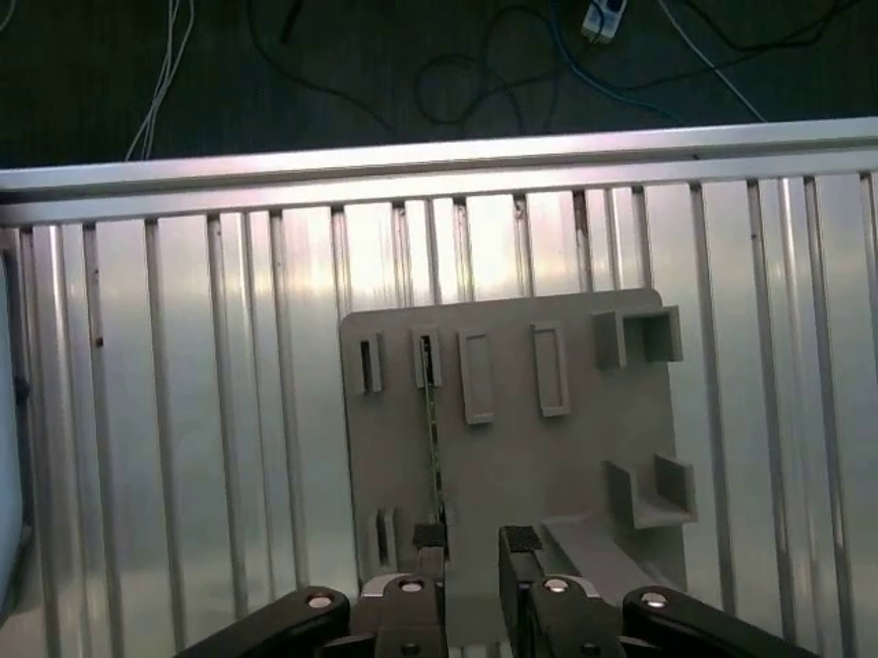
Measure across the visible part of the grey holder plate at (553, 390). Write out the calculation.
Actual size ~ 20.5 cm
Opposite edges: (353, 483), (673, 456)
Size in the image = sqrt((673 - 353)**2 + (483 - 456)**2) = 321 px
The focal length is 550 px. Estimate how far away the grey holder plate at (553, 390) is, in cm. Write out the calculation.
Depth = focal length * actual size / size in the image = 550 * 20.5 / 321 = 35.1 cm
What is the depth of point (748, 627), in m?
0.097
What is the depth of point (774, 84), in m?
1.219
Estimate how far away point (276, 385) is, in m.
0.349
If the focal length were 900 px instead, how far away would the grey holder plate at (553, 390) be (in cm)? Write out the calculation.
Depth = focal length * actual size / size in the image = 900 * 20.5 / 321 = 57.5 cm
